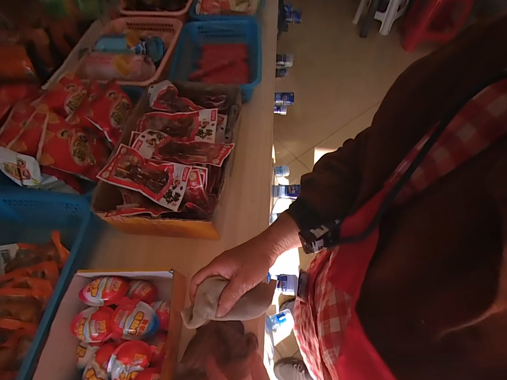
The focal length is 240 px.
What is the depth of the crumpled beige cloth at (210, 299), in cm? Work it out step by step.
Opposite edges: (180, 312), (273, 298)
Physical span ≈ 13.6 cm
Apparent span = sqrt((273 - 180)^2 + (312 - 298)^2) = 94 px
Depth = focal length * physical span / apparent span = 240 * 13.6 / 94 = 34.7 cm
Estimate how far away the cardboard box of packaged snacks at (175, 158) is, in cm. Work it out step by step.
Opposite edges: (168, 80), (169, 236)
Physical span ≈ 35.2 cm
Apparent span = sqrt((169 - 168)^2 + (236 - 80)^2) = 156 px
Depth = focal length * physical span / apparent span = 240 * 35.2 / 156 = 54.2 cm
